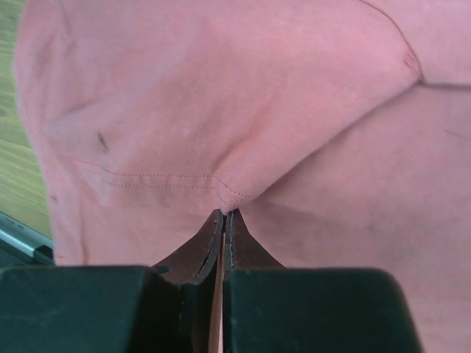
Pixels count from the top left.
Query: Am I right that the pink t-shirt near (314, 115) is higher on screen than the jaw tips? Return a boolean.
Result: True.
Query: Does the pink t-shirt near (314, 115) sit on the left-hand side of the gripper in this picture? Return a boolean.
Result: False
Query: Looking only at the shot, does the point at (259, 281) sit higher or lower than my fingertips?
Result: Lower.
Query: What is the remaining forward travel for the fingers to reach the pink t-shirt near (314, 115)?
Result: 33 mm.
